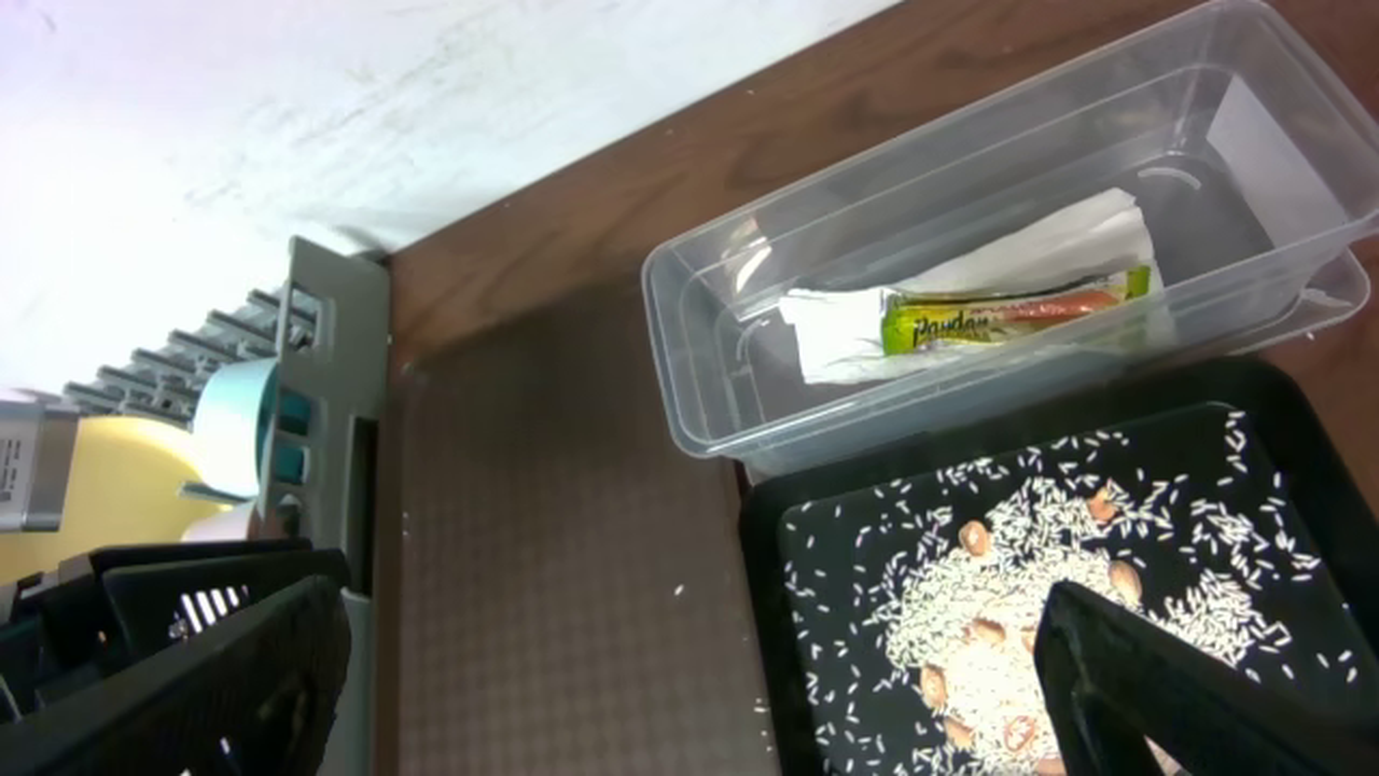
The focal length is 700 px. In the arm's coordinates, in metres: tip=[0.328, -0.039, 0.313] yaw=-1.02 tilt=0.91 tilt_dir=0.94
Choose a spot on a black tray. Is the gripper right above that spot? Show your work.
Black tray: pixel (1237, 384)
Spot straight below the gripper: (952, 665)
Gap right in the picture ≈ 0.149 m
Gap up in the picture ≈ 0.127 m
Picture right, in the arm's axes = (cos(yaw), sin(yaw)) = (cos(-1.02), sin(-1.02)) = (0.523, -0.852)
Picture up, in the arm's axes = (-sin(yaw), cos(yaw)) = (0.852, 0.523)
Move = gap right × picture right + gap up × picture up = 0.149 × (0.523, -0.852) + 0.127 × (0.852, 0.523) = (0.186, -0.061) m
New position = tip + move = (0.328, -0.039) + (0.186, -0.061) = (0.514, -0.100) m
Distance to move = √(0.186² + (-0.061)²) = 0.196 m
Lined up (within 0.02 m)? 0.196 ≥ 0.02, so no
